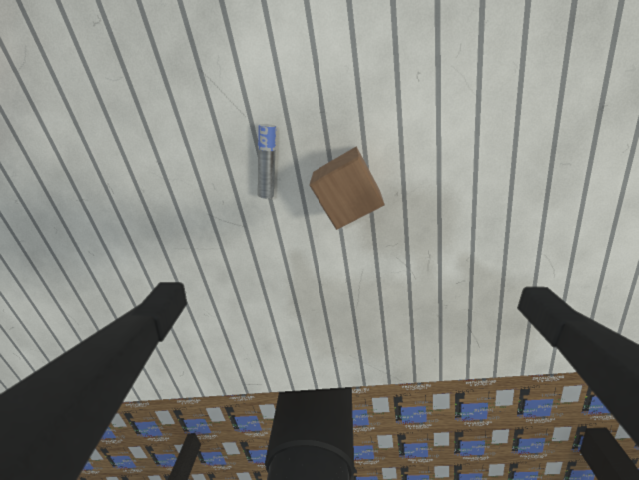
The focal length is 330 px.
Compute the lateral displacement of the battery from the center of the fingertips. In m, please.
0.044 meters left
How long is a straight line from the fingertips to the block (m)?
Around 0.089 meters
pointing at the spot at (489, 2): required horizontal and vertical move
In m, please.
0.075 meters right, 0.101 meters up
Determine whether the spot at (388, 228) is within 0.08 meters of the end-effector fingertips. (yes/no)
No
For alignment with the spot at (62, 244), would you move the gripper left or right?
Left
